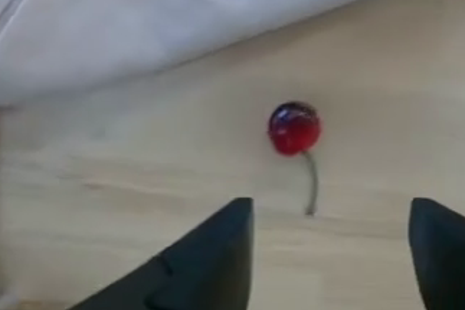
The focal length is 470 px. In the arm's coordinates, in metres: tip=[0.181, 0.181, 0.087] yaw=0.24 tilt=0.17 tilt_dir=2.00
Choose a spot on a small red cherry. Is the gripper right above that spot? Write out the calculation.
Small red cherry: pixel (292, 129)
Spot straight below the gripper: (329, 140)
Offset right in the image ≈ -0.015 m
Offset up in the image ≈ 0.009 m
Image right, in the arm's axes = (cos(yaw), sin(yaw)) = (cos(0.24), sin(0.24)) = (0.971, 0.238)
Image up, in the arm's axes = (-sin(yaw), cos(yaw)) = (-0.238, 0.971)
Move = offset right × image right + offset up × image up = -0.015 × (0.971, 0.238) + 0.009 × (-0.238, 0.971) = (-0.017, 0.005) m
New position = tip + move = (0.181, 0.181) + (-0.017, 0.005) = (0.164, 0.186) m
Length of the move = √((-0.017)² + 0.005²) = 0.018 m
Lined up (within 0.02 m)? 0.018 < 0.02, so yes
